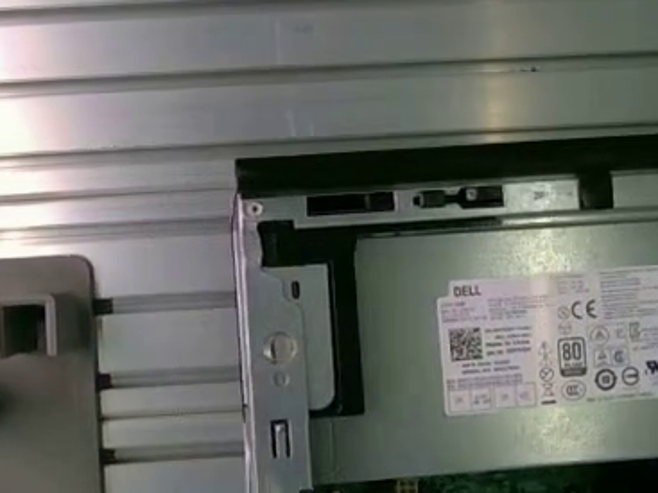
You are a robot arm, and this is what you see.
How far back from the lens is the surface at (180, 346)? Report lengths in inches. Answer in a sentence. The surface at (180, 346) sits 14.6 in from the camera.
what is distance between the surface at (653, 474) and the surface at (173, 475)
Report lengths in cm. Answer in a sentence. The 3D distance between the surface at (653, 474) and the surface at (173, 475) comes to 24.8 cm.
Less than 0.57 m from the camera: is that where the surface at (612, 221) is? Yes
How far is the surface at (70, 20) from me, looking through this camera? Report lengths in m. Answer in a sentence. Measured from the camera, the surface at (70, 20) is 0.370 m away.
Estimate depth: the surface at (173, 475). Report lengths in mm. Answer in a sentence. From the lens, the surface at (173, 475) is about 367 mm away.
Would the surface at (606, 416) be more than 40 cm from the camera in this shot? No
